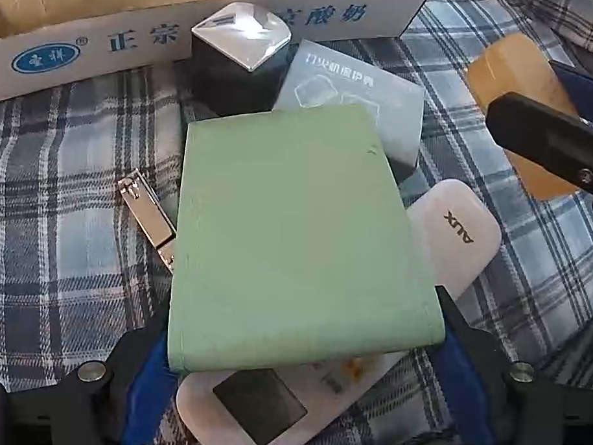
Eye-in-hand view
From the camera's view, which side of the white remote faces away from the grey card packet located at (360, 92), right or left, so a sideways reach there won't hit the grey card packet located at (360, 92)?
Left.
If a depth map placed the grey card packet located at (360, 92) at the distance where the white remote really is, would the mapped distance for the grey card packet located at (360, 92) be too high or too low?
Too low.
Would a camera move just long enough to touch the grey card packet located at (360, 92) be too short to touch the white remote?
No.
Trimming the image upward from its lower edge, which of the white remote or the grey card packet located at (360, 92) is the last to be trimmed off?
The grey card packet.
If the box drawn around the white remote is expanded until it covers the grey card packet located at (360, 92) too, which vertical edge of the box stays where it was, the right or left one?
Left.
